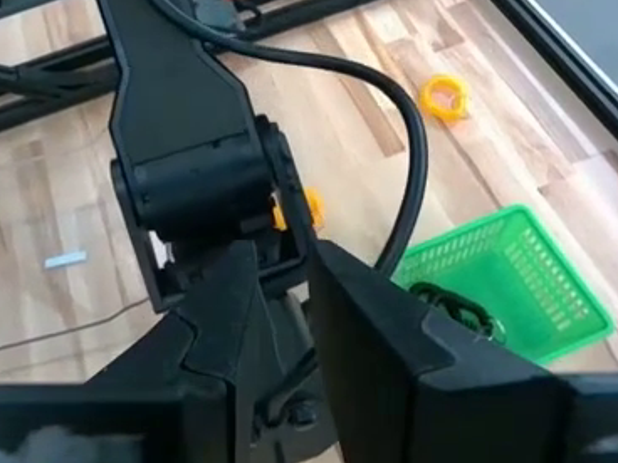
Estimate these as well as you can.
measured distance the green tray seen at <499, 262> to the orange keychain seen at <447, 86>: 20 cm.
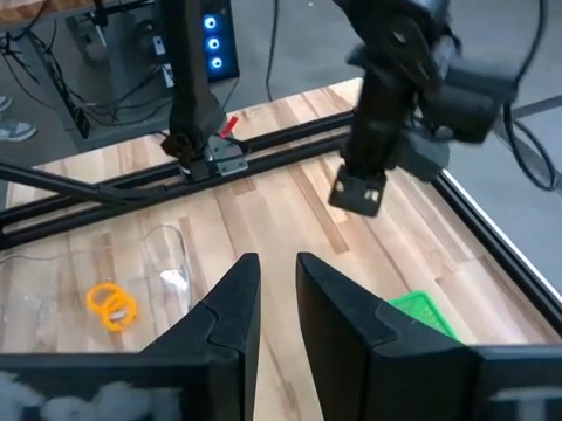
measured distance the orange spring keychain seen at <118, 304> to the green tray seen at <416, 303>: 40 cm.
